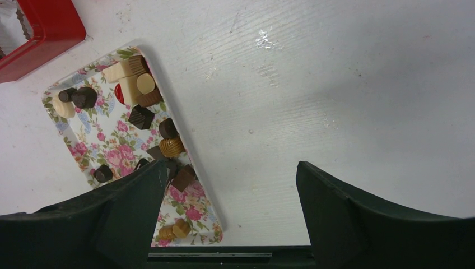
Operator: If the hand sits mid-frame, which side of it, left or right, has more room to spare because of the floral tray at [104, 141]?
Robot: right
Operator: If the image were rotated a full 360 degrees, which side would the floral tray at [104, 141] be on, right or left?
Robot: left
